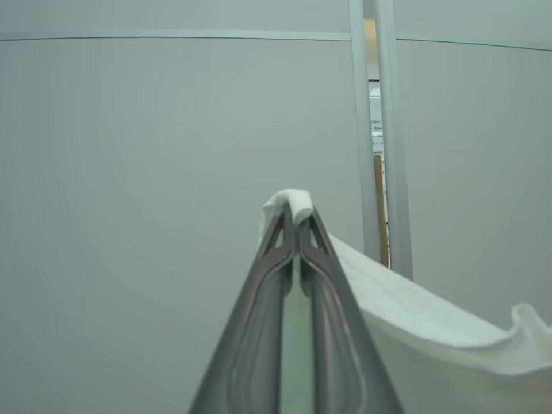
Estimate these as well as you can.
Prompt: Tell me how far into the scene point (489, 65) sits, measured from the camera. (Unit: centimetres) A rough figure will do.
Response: 54 centimetres

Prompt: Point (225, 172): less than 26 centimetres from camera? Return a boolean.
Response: false

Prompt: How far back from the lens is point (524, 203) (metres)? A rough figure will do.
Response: 0.53 metres

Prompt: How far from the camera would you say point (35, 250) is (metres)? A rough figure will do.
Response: 0.51 metres

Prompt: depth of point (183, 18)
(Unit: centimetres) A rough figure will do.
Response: 53 centimetres

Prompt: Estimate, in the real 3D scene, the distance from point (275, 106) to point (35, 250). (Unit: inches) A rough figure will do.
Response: 20 inches

